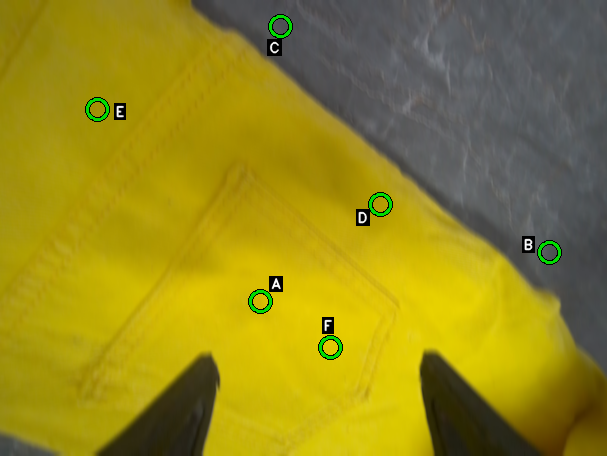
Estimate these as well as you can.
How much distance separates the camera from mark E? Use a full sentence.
The distance from the camera to mark E is 0.099 metres.
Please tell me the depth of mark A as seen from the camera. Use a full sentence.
From the lens, mark A is about 0.139 metres away.
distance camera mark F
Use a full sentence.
The estimated depth of mark F from the camera is 0.150 metres.
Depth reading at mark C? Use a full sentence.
Mark C sits 0.125 metres from the camera.
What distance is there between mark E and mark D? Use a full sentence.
The vector from mark E to mark D has a length of 0.127 metres.
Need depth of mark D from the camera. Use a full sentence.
The estimated depth of mark D from the camera is 0.132 metres.
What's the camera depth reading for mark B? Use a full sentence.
The camera is separated from mark B by 0.198 metres.
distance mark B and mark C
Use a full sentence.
A straight line from mark B to mark C would be 0.247 metres long.
